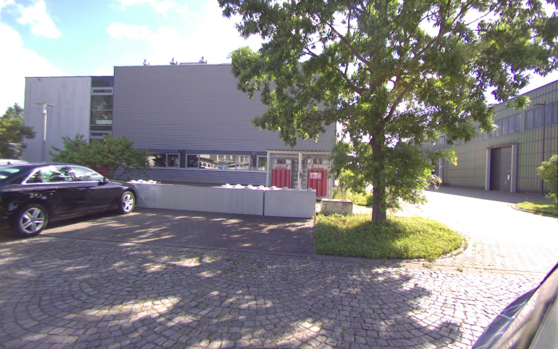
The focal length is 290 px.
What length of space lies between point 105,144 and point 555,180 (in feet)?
76.4

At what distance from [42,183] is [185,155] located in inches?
606

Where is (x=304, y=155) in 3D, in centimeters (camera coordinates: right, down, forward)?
(146, -77, 1448)

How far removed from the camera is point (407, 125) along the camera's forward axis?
651 cm

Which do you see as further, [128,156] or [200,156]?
[200,156]

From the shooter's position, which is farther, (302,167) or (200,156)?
(200,156)

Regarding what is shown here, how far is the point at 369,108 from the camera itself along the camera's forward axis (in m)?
7.10

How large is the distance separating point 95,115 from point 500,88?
26.1 metres

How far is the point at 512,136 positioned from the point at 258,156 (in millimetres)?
30091

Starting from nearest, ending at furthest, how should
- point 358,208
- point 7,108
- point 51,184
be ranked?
1. point 51,184
2. point 358,208
3. point 7,108

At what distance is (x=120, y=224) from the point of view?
22.9 feet

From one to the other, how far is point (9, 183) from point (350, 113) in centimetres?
811

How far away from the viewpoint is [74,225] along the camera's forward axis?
679 cm

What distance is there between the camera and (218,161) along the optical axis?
2327 centimetres

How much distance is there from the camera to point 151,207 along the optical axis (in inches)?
379

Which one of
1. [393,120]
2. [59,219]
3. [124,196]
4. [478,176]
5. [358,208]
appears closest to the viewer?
[59,219]

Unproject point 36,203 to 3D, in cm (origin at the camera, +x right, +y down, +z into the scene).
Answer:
(-489, 63, 590)

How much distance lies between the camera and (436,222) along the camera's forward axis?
7.82 metres

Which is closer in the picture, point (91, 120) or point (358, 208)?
point (358, 208)

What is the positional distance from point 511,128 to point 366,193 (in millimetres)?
34731

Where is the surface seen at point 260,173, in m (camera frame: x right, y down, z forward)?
(-1.06, 0.14, 20.32)

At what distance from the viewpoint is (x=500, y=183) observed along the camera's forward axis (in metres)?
34.5

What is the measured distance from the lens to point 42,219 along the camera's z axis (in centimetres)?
591
